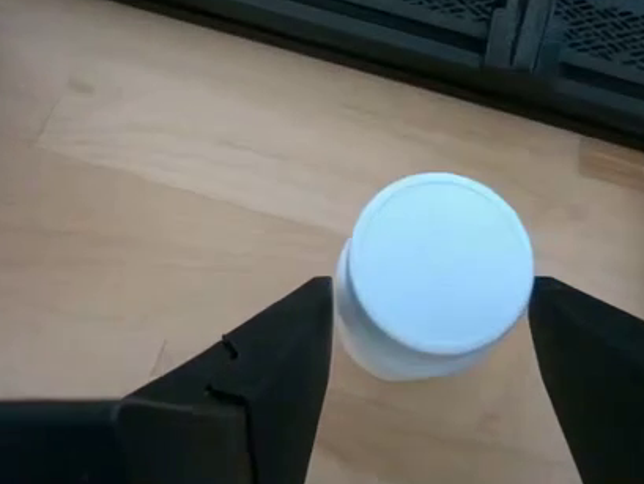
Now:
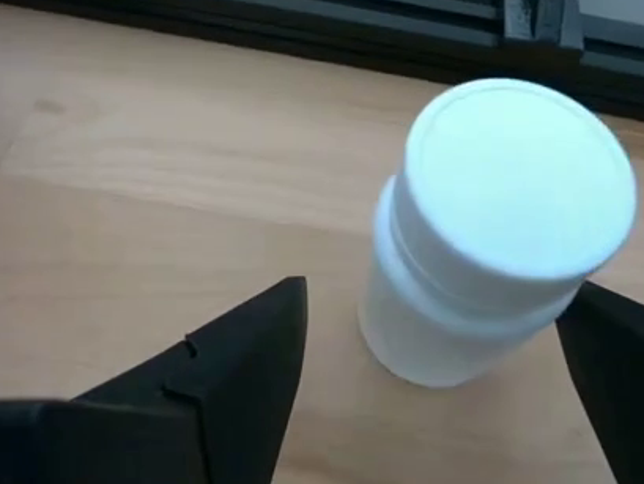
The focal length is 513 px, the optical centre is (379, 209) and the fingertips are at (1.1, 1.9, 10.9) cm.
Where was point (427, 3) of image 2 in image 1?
[420, 18]
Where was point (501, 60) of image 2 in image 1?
[481, 81]
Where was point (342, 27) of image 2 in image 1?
[341, 37]
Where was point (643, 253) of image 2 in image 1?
[585, 271]
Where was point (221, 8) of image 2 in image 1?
[234, 9]
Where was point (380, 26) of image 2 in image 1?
[372, 38]
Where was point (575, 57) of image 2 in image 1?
[549, 87]
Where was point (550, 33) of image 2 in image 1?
[527, 60]
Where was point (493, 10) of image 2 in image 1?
[482, 27]
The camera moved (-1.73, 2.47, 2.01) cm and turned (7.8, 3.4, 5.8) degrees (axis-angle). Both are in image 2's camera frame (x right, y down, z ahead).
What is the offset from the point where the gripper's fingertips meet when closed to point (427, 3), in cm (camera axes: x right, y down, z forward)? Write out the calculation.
Same point in image 1: (420, 18)
Lens distortion: small
Corrected for the turn = (420, 18) rotated by (-7.8, -3.4, -5.8) degrees = (373, 93)
Shift in y = 93 - 3 = 90 px
Pixels from centre = 93 - 209 = -116 px
Depth = (focal length * move down - pixels from centre * move ahead) / shift = (513 * 2.47 - (-116) * 2.01) / 90 = (1267.11 - (-233.16)) / 90 = 1500.27 / 90 = 16.7 cm
Right of the camera = (x - centre x) * depth / focal length = (427 - 379) * 16.7 / 513 = 1.6 cm
Down from the camera = (y - centre y) * depth / focal length = (3 - 209) * 16.7 / 513 = -6.7 cm
From the fingertips = (right, down, depth) - fingertips = (1.6, -6.7, 16.7) - (1.1, 1.9, 10.9) = (0.5, -8.6, 5.8) cm
Would the fingertips close on that exact spot? no
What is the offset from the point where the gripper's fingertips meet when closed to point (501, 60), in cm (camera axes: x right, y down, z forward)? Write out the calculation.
Same point in image 1: (481, 81)
Lens distortion: small
Corrected for the turn = (481, 81) rotated by (-7.8, -3.4, -5.8) degrees = (438, 146)
Shift in y = 146 - 60 = 86 px
Pixels from centre = 146 - 209 = -63 px
Depth = (focal length * move down - pixels from centre * move ahead) / shift = (513 * 2.47 - (-63) * 2.01) / 86 = (1267.11 - (-126.63)) / 86 = 1393.74 / 86 = 16.2 cm
Right of the camera = (x - centre x) * depth / focal length = (501 - 379) * 16.2 / 513 = 3.9 cm
Down from the camera = (y - centre y) * depth / focal length = (60 - 209) * 16.2 / 513 = -4.7 cm
From the fingertips = (right, down, depth) - fingertips = (3.9, -4.7, 16.2) - (1.1, 1.9, 10.9) = (2.8, -6.6, 5.3) cm
Would the fingertips close on that exact spot? no
